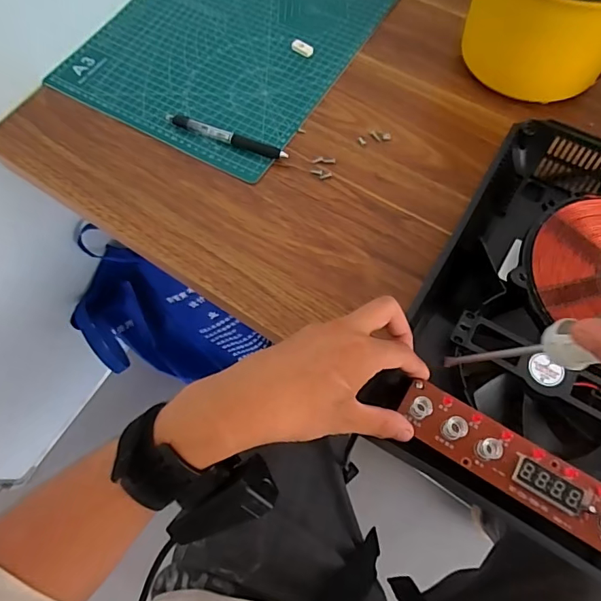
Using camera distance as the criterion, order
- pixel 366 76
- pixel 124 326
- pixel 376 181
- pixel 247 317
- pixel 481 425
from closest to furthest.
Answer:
pixel 481 425 → pixel 247 317 → pixel 376 181 → pixel 366 76 → pixel 124 326

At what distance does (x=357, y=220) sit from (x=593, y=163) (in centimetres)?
22.7

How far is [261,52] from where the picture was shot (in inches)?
21.51

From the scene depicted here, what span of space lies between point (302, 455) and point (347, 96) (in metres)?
0.419

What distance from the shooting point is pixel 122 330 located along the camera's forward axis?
929mm

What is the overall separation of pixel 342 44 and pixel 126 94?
0.865 ft

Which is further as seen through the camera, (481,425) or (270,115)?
(270,115)

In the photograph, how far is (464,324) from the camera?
35.3 cm

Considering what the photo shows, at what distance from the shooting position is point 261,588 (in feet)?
1.484

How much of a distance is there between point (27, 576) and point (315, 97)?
0.495m

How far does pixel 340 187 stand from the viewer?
463 mm

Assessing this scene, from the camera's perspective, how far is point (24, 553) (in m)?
0.257

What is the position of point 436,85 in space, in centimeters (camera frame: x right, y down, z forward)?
(15.8, -25.1, 52.9)

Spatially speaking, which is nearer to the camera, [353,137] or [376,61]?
[353,137]

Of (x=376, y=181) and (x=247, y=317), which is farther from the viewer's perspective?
(x=376, y=181)

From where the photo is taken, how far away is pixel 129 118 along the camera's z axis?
50.5 cm

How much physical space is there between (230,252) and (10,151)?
0.913ft

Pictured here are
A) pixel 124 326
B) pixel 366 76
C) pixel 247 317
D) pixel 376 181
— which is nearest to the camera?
pixel 247 317

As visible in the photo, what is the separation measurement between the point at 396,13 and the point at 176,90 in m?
0.296

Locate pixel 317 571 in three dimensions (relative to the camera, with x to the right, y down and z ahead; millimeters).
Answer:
(18, 280, 474)

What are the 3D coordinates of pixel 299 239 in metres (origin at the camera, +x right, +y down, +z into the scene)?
(-0.001, -0.058, 0.436)

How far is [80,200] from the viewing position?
46.0 cm

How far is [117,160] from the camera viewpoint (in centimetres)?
47.4
